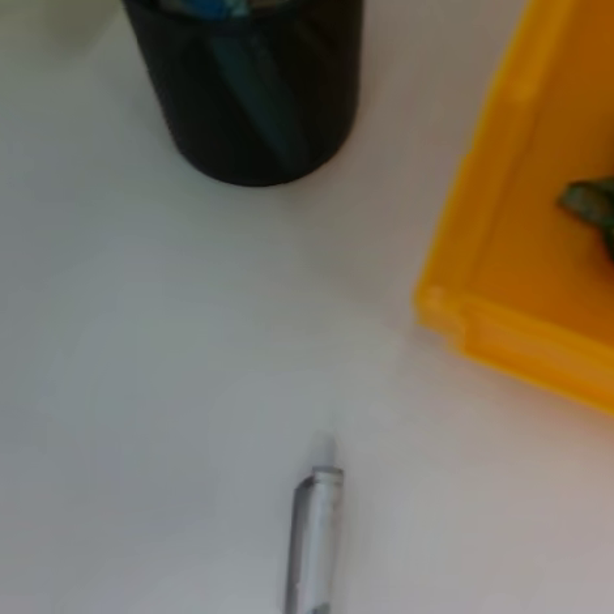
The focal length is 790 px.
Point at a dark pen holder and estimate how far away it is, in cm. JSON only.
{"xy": [259, 90], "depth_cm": 24.9}
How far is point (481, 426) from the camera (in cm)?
26.7
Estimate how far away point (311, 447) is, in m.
0.272
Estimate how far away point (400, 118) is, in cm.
30.9
